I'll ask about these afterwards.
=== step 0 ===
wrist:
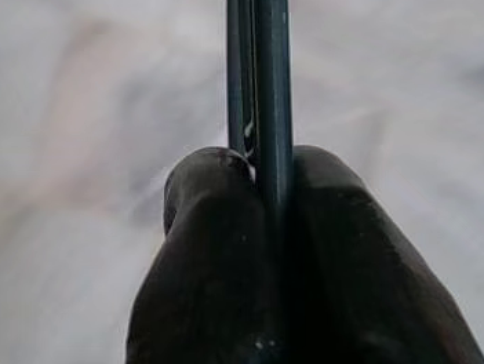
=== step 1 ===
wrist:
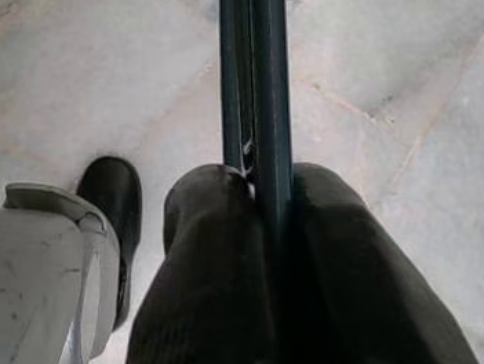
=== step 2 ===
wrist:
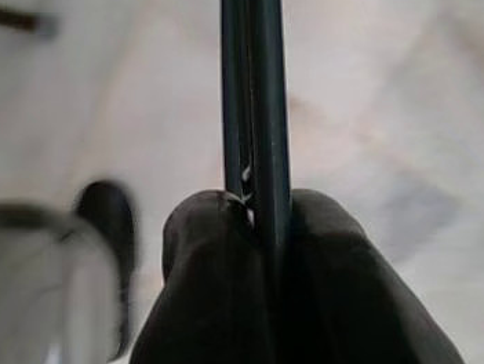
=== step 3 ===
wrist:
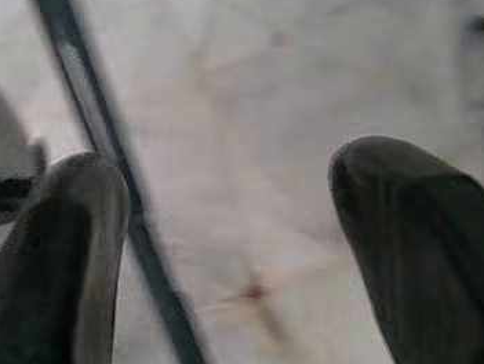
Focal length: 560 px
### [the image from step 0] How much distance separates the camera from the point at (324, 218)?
Around 7.0 centimeters.

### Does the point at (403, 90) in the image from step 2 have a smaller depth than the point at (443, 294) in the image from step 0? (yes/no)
No.

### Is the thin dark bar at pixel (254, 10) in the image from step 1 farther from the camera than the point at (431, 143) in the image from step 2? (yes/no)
No.

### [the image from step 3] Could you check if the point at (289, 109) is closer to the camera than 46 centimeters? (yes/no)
No.

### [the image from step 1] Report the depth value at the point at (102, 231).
Around 36.8 centimeters.

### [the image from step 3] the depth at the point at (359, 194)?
Around 9.2 centimeters.

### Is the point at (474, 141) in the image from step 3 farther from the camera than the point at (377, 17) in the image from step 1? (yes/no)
Yes.

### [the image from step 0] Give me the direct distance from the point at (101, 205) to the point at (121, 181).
Around 4.0 centimeters.

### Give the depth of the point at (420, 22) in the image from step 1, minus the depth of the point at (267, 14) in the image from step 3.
-34.1 centimeters.

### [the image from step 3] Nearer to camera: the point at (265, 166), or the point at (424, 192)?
The point at (424, 192).

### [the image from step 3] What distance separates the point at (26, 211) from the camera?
Around 7.1 centimeters.

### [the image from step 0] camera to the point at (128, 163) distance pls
Around 69.0 centimeters.

